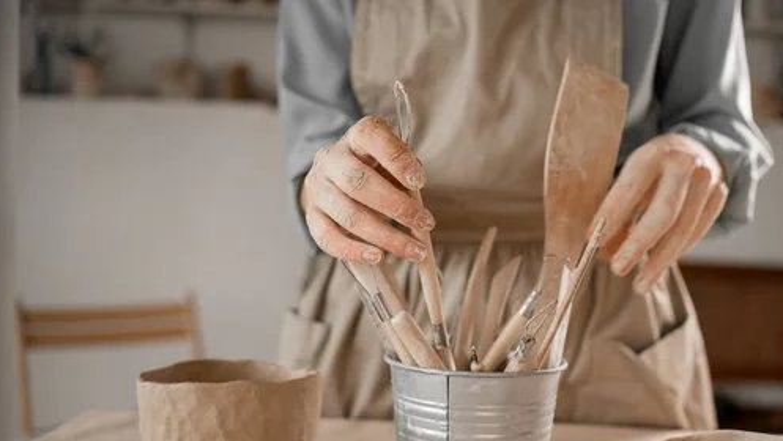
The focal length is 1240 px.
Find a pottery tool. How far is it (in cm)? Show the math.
Position in the image: (424, 238)
Endpoints: (399, 84), (449, 367)
Apparent size = sqrt((449 - 399)**2 + (367 - 84)**2) = 287 px
Actual size ~ 18.7 cm
Distance = focal length * actual size / apparent size = 1240 * 18.7 / 287 = 80.8 cm
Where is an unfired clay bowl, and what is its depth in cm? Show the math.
Position in the image: (229, 429)
Endpoints: (141, 430), (315, 427)
Apparent size = sqrt((315 - 141)**2 + (430 - 427)**2) = 174 px
Actual size ~ 11.3 cm
Distance = focal length * actual size / apparent size = 1240 * 11.3 / 174 = 80.5 cm
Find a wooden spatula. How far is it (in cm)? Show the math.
Position in the image: (580, 159)
Endpoints: (555, 285), (597, 68)
Apparent size = sqrt((597 - 555)**2 + (285 - 68)**2) = 221 px
Actual size ~ 15.6 cm
Distance = focal length * actual size / apparent size = 1240 * 15.6 / 221 = 87.5 cm
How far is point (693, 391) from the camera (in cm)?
116.6
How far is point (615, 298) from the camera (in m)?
1.15
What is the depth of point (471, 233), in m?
1.15
